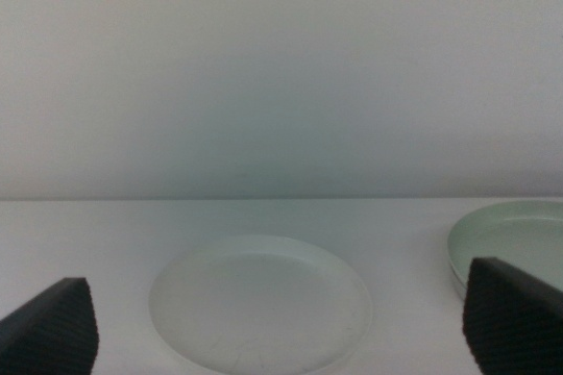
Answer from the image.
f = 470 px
tool tip to the dish seen at x=261, y=301 = 301 mm
